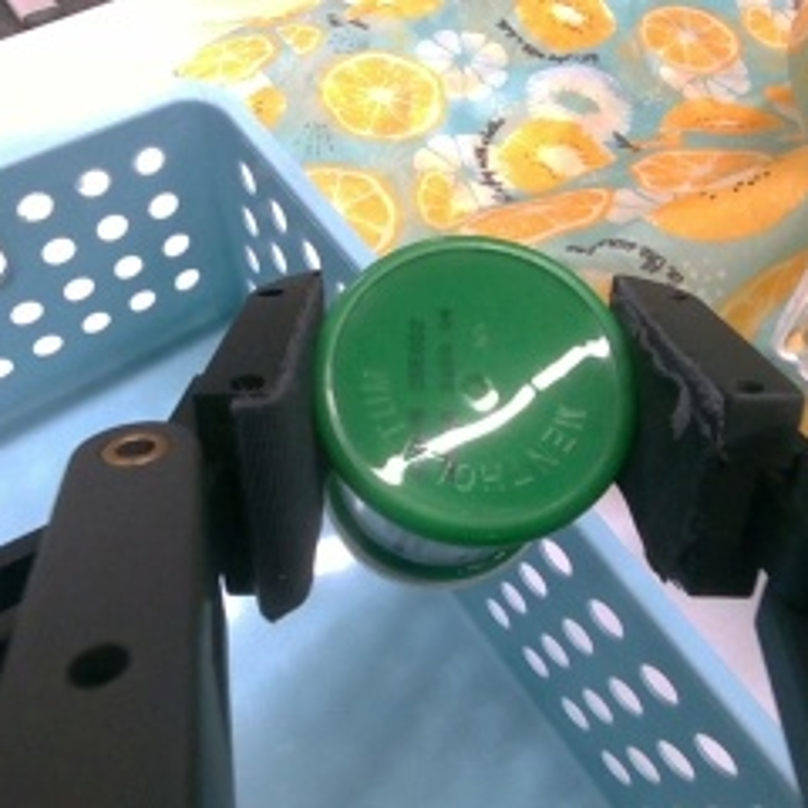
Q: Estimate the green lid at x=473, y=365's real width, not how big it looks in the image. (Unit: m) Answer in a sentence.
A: A grasp on the green lid at x=473, y=365 requires a jaw opening of about 0.036 m.
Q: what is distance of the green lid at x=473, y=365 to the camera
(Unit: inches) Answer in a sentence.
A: In this image, the depth of the green lid at x=473, y=365 is roughly 3.2 in.
